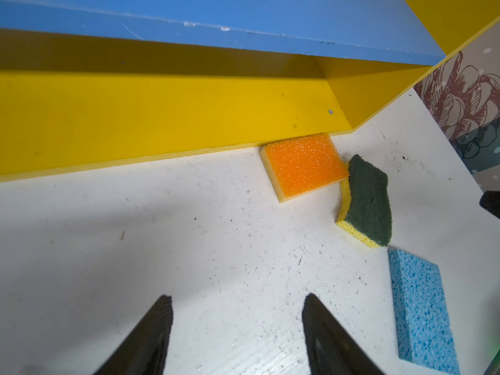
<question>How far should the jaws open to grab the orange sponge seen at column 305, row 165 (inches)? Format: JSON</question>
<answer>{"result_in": 2.8}</answer>
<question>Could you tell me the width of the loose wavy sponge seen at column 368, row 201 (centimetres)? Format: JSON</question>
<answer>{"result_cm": 6.9}</answer>
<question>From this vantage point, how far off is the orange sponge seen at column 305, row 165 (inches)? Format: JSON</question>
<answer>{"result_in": 10.8}</answer>
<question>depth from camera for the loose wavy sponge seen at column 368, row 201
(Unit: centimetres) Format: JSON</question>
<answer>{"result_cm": 28.5}</answer>
